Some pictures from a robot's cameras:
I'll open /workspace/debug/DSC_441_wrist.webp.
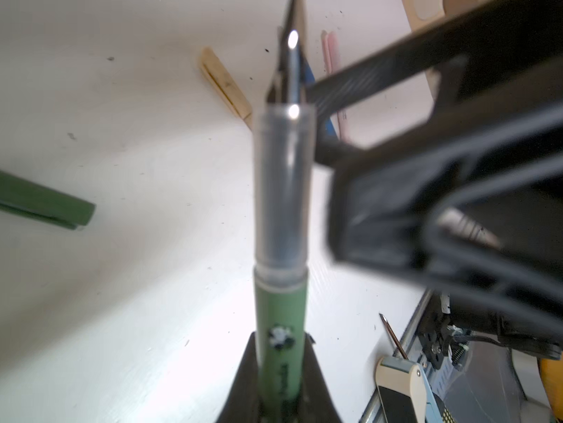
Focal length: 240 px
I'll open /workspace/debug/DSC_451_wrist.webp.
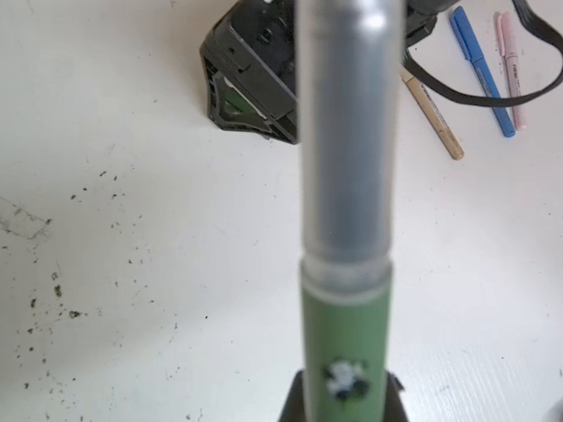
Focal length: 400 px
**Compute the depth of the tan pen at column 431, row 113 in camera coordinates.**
I'd say 33.1 centimetres.

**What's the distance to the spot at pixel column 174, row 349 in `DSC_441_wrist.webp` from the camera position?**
It's roughly 15.9 centimetres from the lens.

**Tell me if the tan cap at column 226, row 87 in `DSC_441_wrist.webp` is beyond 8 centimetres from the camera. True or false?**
true

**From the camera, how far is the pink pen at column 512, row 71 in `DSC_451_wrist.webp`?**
About 38.7 centimetres.

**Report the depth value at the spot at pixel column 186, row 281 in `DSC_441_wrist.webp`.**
Roughly 16.9 centimetres from the viewpoint.

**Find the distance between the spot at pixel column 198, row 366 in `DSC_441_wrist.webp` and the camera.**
That's 16.7 centimetres.

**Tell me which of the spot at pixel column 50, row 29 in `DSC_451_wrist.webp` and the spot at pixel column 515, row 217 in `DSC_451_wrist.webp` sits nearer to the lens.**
Should be the spot at pixel column 50, row 29 in `DSC_451_wrist.webp`.

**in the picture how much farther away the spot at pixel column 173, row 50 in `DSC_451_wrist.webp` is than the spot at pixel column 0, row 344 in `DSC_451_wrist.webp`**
Looks like 5.8 centimetres.

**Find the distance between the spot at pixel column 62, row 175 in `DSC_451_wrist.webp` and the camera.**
23.8 centimetres, roughly.

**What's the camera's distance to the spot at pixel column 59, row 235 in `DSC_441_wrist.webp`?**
Roughly 13.2 centimetres from the viewpoint.

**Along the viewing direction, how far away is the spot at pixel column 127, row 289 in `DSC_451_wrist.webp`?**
About 23.6 centimetres.

